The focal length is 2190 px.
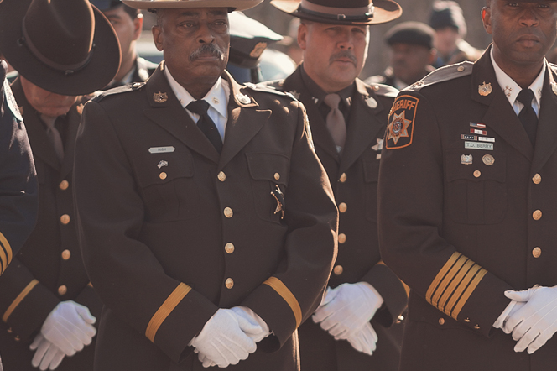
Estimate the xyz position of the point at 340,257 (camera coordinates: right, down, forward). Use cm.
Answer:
(25, 29, 881)

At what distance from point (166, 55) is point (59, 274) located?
1446 millimetres

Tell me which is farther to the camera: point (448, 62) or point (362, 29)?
point (448, 62)

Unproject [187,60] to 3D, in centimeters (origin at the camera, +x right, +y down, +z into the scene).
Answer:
(-31, -42, 741)

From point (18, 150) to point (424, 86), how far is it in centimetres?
142

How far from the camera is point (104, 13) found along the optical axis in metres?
11.1

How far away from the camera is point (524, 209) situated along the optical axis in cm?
728

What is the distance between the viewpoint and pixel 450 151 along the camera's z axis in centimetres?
737

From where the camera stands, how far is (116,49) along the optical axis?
9258 millimetres

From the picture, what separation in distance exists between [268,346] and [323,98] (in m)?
2.41

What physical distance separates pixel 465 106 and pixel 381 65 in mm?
27007

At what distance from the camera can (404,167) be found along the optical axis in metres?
7.37

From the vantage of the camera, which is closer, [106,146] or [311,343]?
[106,146]

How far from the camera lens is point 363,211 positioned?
8.89 metres

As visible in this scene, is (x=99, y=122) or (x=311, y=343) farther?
(x=311, y=343)

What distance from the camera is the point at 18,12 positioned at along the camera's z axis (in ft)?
30.9

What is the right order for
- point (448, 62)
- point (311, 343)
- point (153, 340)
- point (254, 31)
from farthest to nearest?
point (448, 62)
point (254, 31)
point (311, 343)
point (153, 340)

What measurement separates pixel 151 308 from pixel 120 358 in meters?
0.33

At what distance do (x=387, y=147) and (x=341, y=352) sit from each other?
1401 mm

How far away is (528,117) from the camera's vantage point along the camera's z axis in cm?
754

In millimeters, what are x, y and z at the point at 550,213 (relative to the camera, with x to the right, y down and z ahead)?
(900, 93, 7265)

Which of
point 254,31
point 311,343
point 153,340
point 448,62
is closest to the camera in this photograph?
point 153,340

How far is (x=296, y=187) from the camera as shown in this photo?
24.8ft
